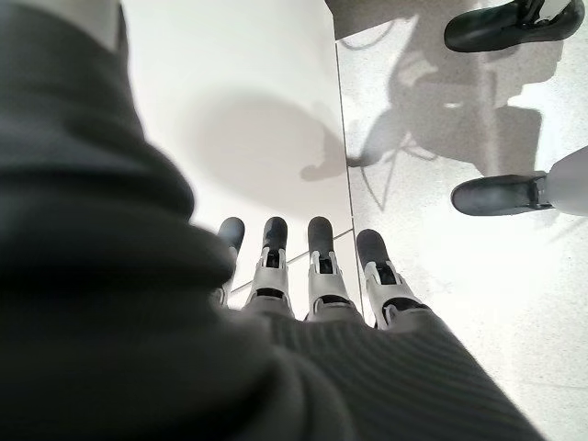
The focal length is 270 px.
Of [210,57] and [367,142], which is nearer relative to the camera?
[210,57]

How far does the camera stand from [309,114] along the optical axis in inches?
15.95

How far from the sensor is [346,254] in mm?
473

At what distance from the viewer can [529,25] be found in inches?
16.46

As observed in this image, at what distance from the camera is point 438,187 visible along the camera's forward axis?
1.715ft

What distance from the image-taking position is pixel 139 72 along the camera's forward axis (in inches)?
7.61

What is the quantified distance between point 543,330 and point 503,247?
157 mm

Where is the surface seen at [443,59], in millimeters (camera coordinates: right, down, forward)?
(322, -308, 505)

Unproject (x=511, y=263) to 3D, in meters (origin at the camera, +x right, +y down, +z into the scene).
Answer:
(0.429, 0.071, 0.482)

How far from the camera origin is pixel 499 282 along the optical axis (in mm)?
491

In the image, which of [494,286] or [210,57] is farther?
[494,286]

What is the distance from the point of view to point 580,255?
0.439m

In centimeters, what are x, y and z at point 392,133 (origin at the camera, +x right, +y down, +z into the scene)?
(24.7, -18.2, 55.1)

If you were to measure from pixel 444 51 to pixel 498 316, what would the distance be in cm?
50.0

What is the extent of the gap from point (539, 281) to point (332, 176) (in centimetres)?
40.7

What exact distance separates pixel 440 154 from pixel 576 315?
355 mm

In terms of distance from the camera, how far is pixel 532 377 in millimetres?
475

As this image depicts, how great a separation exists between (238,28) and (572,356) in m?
0.724

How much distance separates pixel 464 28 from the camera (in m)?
0.469

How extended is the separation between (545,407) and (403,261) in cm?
34.9

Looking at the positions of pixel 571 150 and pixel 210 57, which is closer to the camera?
pixel 210 57
